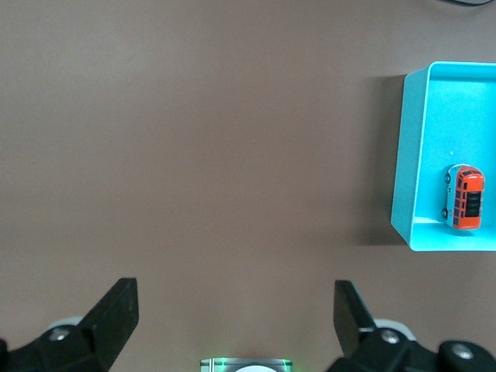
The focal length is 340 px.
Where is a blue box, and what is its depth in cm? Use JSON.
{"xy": [469, 112], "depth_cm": 64.9}
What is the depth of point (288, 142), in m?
0.638
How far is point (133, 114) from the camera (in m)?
0.614
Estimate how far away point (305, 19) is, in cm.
60.3
